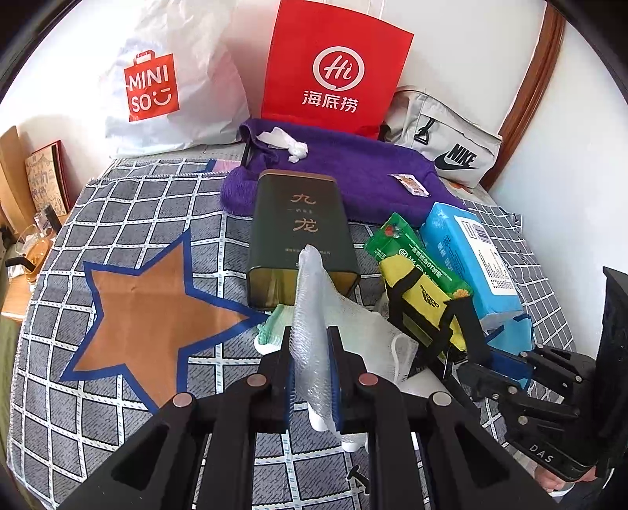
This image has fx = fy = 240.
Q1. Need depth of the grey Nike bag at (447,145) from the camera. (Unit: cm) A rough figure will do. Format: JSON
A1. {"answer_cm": 39}

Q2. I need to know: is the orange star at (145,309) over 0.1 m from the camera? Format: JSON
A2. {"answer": true}

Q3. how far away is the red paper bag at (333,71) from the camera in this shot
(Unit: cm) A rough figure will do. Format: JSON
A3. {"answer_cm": 29}

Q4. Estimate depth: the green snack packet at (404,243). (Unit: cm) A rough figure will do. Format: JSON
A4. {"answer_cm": 25}

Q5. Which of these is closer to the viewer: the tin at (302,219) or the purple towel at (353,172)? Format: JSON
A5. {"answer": "tin"}

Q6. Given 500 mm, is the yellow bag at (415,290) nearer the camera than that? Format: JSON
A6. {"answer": true}

